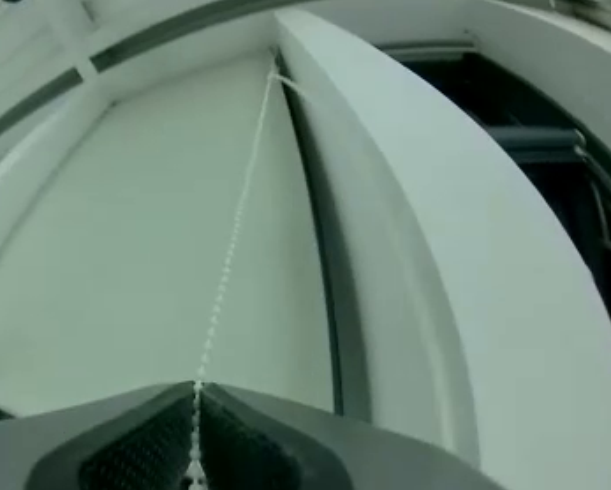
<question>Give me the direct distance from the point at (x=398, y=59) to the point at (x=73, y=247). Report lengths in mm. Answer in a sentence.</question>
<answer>It comes to 1271 mm.</answer>
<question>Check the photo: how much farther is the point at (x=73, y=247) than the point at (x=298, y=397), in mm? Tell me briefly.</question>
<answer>120 mm.</answer>
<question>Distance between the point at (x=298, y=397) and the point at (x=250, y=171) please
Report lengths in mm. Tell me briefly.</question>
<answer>335 mm or so.</answer>
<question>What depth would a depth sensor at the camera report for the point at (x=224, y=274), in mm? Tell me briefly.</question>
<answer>About 295 mm from the camera.</answer>
